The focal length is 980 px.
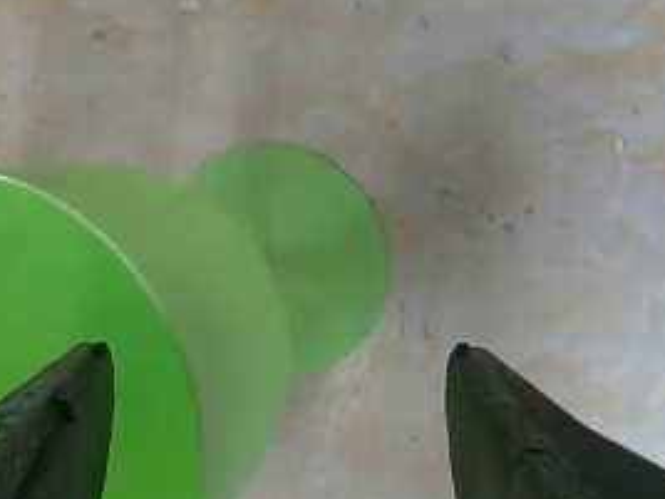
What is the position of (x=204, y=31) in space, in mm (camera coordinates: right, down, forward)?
(-41, -69, 306)

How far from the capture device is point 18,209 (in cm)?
14.9

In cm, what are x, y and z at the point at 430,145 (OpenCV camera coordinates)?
(2.9, -3.2, 29.5)

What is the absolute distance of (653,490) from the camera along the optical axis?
0.089 m

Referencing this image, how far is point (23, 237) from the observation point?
0.151 meters

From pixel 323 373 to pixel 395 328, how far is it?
2.8 cm

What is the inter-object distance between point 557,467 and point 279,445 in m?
0.234

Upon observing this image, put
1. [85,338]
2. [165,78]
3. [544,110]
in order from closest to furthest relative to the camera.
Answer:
[85,338] → [544,110] → [165,78]

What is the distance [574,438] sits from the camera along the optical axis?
0.339 ft

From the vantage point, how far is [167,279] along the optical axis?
0.488 ft

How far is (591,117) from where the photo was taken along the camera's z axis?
283 millimetres

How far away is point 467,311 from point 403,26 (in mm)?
89

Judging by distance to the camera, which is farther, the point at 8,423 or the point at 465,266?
the point at 465,266

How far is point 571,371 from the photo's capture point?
0.968ft

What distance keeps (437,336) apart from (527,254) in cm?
3.7

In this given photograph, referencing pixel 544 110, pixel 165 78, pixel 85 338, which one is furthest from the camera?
pixel 165 78

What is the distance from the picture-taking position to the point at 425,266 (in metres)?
0.301

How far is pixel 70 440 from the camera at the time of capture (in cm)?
11.9

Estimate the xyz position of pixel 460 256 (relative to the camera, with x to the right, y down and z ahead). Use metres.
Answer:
(0.039, 0.002, 0.298)

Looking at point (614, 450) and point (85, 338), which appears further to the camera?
point (85, 338)

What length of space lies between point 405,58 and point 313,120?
0.034m

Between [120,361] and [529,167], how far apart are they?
0.173 metres

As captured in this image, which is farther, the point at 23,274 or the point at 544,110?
the point at 544,110
